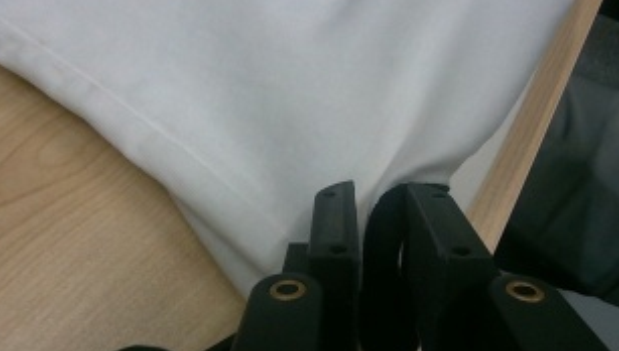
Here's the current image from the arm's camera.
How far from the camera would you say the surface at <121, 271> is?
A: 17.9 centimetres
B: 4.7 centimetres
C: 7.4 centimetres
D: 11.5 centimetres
D

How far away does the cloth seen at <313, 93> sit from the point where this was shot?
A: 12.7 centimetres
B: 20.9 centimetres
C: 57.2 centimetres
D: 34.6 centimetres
A

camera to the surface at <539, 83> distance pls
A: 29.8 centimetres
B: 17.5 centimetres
B

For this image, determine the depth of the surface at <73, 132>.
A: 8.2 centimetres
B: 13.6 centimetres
B

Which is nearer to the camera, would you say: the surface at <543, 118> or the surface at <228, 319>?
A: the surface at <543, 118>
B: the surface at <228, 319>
B

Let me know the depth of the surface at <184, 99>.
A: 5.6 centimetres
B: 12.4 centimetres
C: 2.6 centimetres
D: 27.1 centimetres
B

